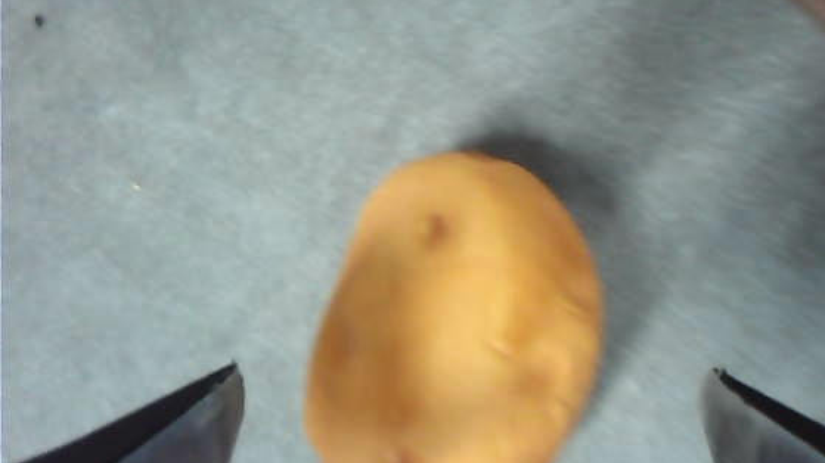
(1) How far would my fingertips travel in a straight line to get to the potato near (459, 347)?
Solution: 0.009 metres
